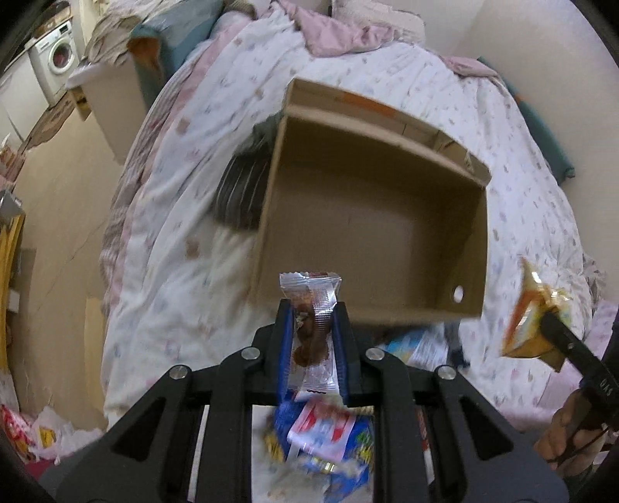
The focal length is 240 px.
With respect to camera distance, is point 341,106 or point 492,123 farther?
point 492,123

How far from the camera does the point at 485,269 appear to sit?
24.7cm

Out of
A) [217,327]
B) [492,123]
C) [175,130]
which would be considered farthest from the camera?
[492,123]

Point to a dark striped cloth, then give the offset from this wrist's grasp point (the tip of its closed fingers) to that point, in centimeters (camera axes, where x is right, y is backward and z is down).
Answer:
[240, 193], offset (-8.8, -15.2, -10.3)

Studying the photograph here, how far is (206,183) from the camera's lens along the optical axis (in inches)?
12.19

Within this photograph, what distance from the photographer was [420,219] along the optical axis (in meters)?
0.341

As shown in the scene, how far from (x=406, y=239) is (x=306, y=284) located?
26.3cm

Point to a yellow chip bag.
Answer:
(530, 317)

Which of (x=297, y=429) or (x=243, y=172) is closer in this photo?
(x=297, y=429)

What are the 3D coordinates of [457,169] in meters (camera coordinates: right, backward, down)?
(0.184, -0.248, -0.099)

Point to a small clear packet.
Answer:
(312, 329)

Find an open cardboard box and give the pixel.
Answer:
(270, 216)

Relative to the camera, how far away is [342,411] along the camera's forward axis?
0.681 ft

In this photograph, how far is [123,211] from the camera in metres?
0.302

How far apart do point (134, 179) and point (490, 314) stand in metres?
0.660

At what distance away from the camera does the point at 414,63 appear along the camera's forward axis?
58.7cm

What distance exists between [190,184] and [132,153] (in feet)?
0.524

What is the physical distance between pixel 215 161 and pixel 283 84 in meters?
0.257

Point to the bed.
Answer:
(174, 240)

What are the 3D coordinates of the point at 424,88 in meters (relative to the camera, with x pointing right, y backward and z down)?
(0.352, -0.553, -0.493)

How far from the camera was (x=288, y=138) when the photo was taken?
24.1 cm

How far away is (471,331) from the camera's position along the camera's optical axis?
31.3cm
